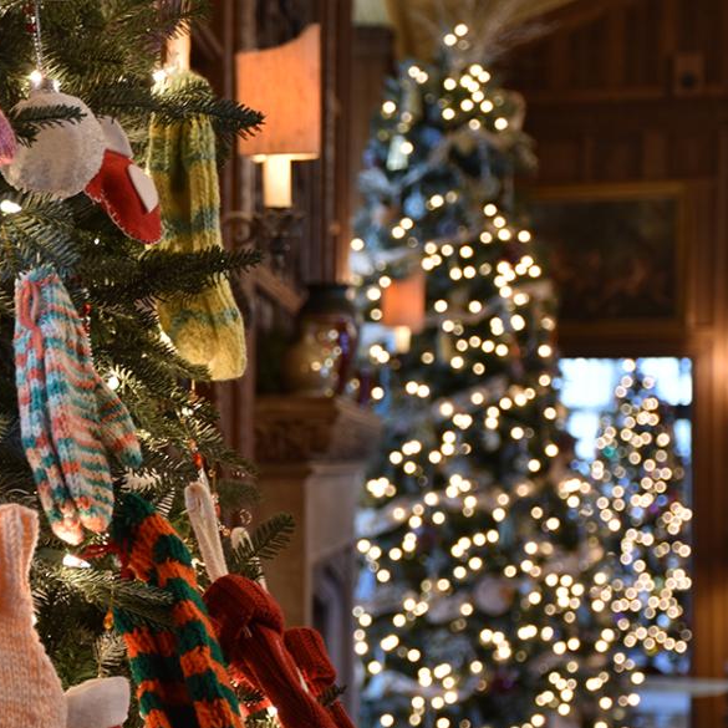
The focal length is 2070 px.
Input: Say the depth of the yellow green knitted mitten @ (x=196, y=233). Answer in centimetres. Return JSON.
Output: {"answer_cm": 164.5}
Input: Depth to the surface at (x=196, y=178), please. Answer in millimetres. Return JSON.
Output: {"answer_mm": 1624}
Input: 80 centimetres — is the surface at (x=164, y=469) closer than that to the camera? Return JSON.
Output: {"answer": false}
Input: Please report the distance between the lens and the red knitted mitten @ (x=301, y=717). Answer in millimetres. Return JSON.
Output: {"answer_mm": 1467}
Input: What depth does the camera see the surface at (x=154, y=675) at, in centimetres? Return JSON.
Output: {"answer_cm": 138.4}
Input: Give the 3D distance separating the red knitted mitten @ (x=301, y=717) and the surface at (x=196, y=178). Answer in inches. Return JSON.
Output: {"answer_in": 17.2}
